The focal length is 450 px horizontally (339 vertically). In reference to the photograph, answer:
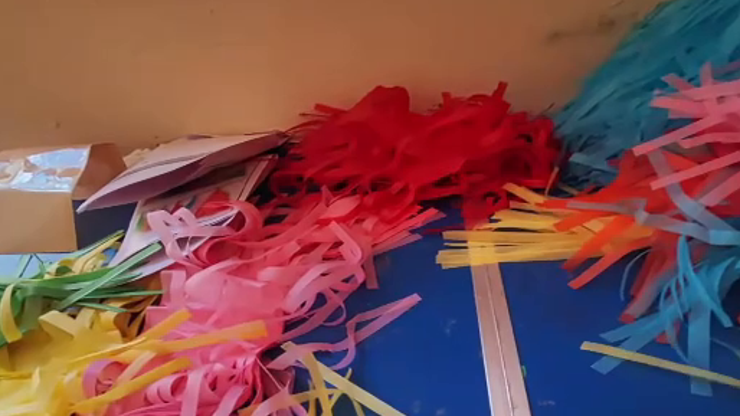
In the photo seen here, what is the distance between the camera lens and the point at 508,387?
0.255m

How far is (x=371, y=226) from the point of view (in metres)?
0.421

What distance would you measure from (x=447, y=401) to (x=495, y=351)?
0.058 metres

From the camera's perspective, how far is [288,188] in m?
0.533

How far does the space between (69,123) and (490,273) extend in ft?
2.100

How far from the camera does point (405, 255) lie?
0.398 metres

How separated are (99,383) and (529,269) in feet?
1.060

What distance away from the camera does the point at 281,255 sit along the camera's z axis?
372 millimetres

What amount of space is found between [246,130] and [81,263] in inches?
12.64

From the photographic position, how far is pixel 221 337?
0.287 m

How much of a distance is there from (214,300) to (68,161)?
1.081 feet

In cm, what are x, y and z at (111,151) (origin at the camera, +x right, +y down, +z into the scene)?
(-30.3, -8.2, 58.0)

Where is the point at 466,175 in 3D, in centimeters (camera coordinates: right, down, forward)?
(9.2, -3.8, 46.0)

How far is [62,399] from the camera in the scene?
0.832 ft

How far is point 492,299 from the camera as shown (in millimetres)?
330

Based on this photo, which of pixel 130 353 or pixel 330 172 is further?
pixel 330 172

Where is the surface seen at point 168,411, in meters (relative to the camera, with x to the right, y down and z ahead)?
(-0.123, 0.161, 0.245)

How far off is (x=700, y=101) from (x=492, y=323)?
0.824ft

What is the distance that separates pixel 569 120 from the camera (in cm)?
48.4
